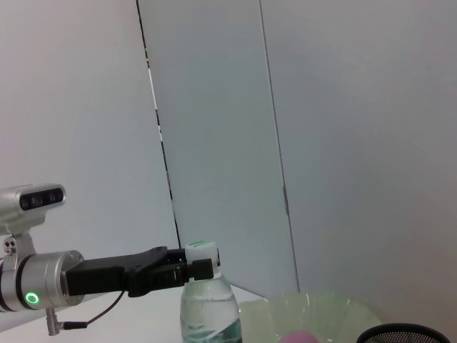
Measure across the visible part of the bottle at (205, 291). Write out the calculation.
Physical span ≈ 4.9 cm
Edge pixels: (183, 291), (232, 291)
Apparent span = 232 − 183 = 49 px
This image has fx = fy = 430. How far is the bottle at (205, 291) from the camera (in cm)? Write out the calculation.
Depth = focal length × physical span / apparent span = 430 × 4.9 / 49 = 43.0 cm
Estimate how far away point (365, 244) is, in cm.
57.0
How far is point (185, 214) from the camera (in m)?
0.983
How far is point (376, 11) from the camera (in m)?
0.488
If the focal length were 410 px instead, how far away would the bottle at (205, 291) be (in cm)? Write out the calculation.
Depth = focal length × physical span / apparent span = 410 × 4.9 / 49 = 41.0 cm
